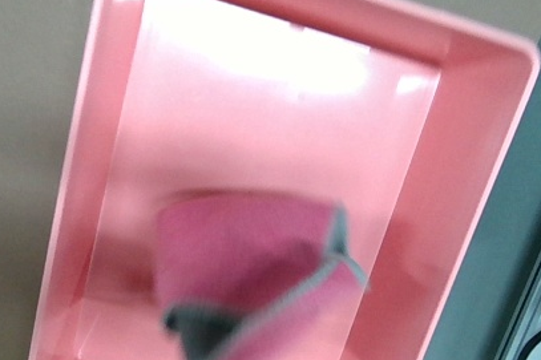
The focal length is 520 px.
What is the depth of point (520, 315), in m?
1.25
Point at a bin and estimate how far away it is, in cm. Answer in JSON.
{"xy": [85, 238], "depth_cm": 36.1}
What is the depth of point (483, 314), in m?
1.28
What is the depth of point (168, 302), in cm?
34.5
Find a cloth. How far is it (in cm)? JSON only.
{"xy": [250, 270], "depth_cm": 34.3}
